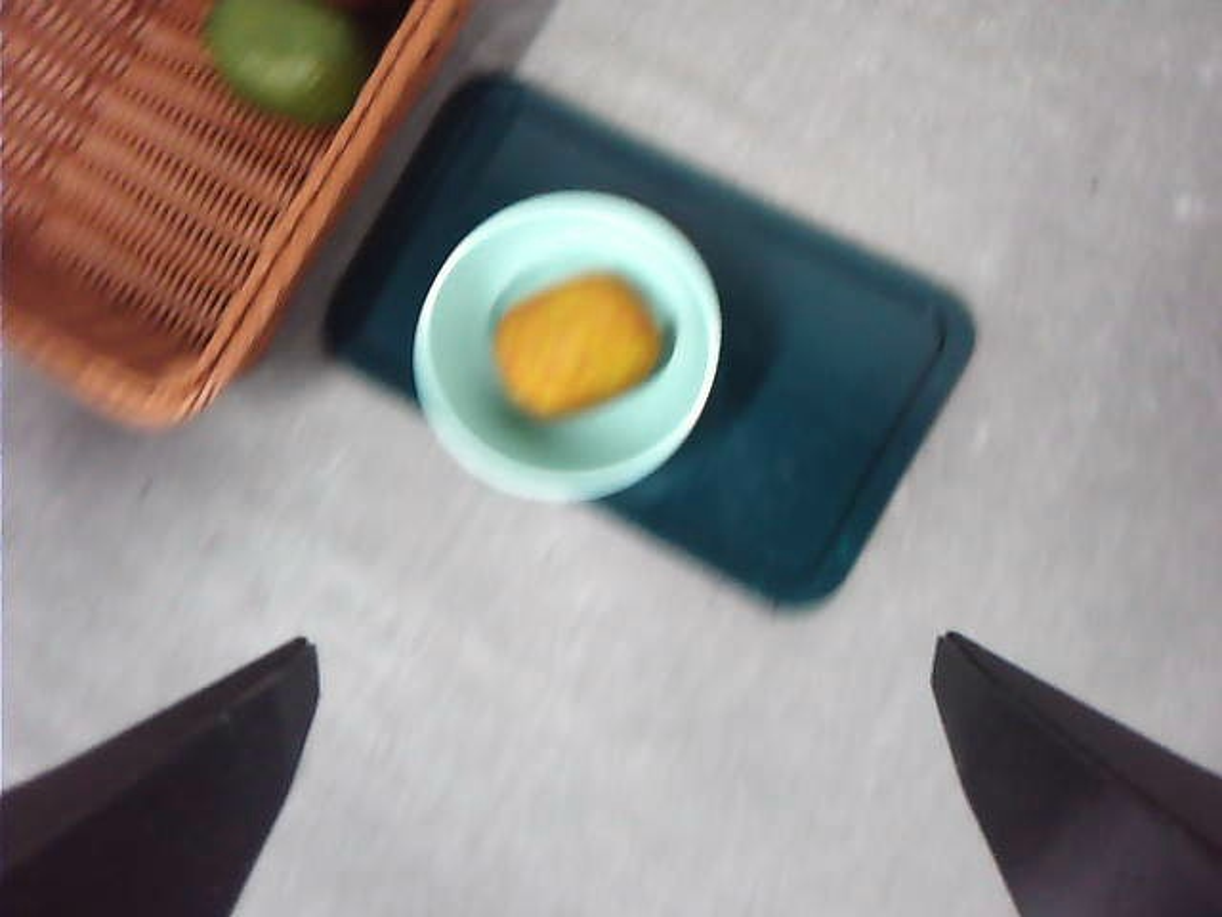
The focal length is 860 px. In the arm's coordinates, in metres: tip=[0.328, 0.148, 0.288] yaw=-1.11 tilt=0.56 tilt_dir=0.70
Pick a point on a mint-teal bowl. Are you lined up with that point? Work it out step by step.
Mint-teal bowl: pixel (545, 239)
Where the gripper would land: (709, 624)
Gap right in the image ≈ -0.066 m
Gap up in the image ≈ 0.158 m
Image right, in the arm's axes = (cos(yaw), sin(yaw)) = (cos(-1.11), sin(-1.11)) = (0.445, -0.896)
Image up, in the arm's axes = (-sin(yaw), cos(yaw)) = (0.896, 0.445)
Move = gap right × image right + gap up × image up = -0.066 × (0.445, -0.896) + 0.158 × (0.896, 0.445) = (0.112, 0.129) m
Goal = tip + move = (0.328, 0.148) + (0.112, 0.129) = (0.440, 0.277) m
Length of the move = √(0.112² + 0.129²) = 0.171 m
Lined up (within 0.02 m)? 0.171 ≥ 0.02, so no
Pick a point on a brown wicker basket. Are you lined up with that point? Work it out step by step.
Brown wicker basket: pixel (167, 209)
Where the gripper would land: (709, 624)
Gap right in the image ≈ -0.257 m
Gap up in the image ≈ 0.191 m
Image right, in the arm's axes = (cos(yaw), sin(yaw)) = (cos(-1.11), sin(-1.11)) = (0.445, -0.896)
Image up, in the arm's axes = (-sin(yaw), cos(yaw)) = (0.896, 0.445)
Move = gap right × image right + gap up × image up = -0.257 × (0.445, -0.896) + 0.191 × (0.896, 0.445) = (0.057, 0.315) m
Goal = tip + move = (0.328, 0.148) + (0.057, 0.315) = (0.385, 0.463) m
Length of the move = √(0.057² + 0.315²) = 0.320 m
Lined up (within 0.02 m)? 0.320 ≥ 0.02, so no
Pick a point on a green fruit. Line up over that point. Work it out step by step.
Green fruit: pixel (291, 56)
Where the gripper would land: (709, 624)
Gap right in the image ≈ -0.172 m
Gap up in the image ≈ 0.234 m
Image right, in the arm's axes = (cos(yaw), sin(yaw)) = (cos(-1.11), sin(-1.11)) = (0.445, -0.896)
Image up, in the arm's axes = (-sin(yaw), cos(yaw)) = (0.896, 0.445)
Move = gap right × image right + gap up × image up = -0.172 × (0.445, -0.896) + 0.234 × (0.896, 0.445) = (0.133, 0.258) m
Goal = tip + move = (0.328, 0.148) + (0.133, 0.258) = (0.461, 0.406) m
Length of the move = √(0.133² + 0.258²) = 0.290 m
Lined up already (within 0.02 m)? 0.290 ≥ 0.02, so no
